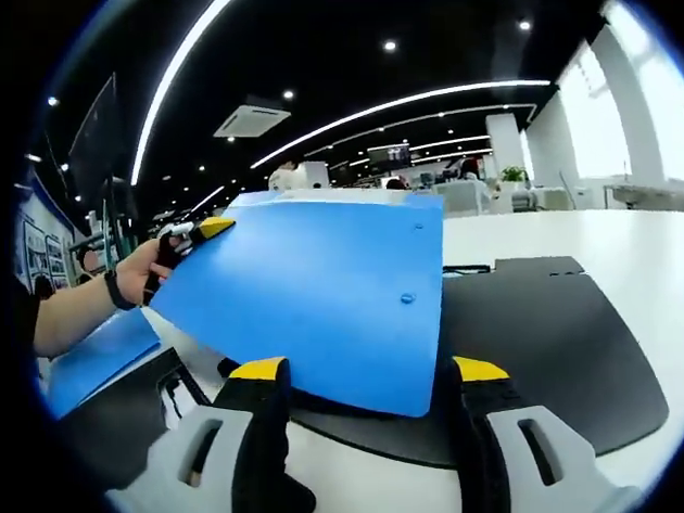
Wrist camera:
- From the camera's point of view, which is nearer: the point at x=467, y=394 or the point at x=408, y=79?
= point at x=467, y=394
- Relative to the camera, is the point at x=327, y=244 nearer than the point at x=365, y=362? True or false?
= False
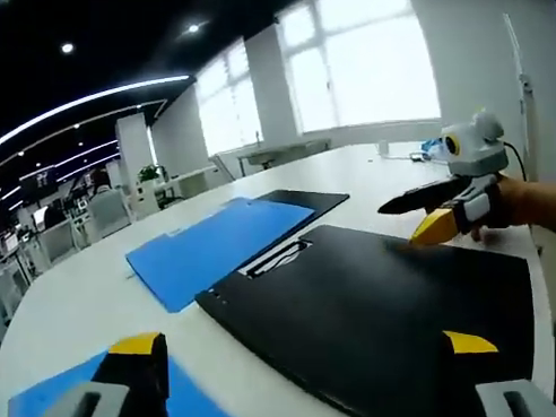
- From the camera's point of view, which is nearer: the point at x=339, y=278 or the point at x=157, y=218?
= point at x=339, y=278
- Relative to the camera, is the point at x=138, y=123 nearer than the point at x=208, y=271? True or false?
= False
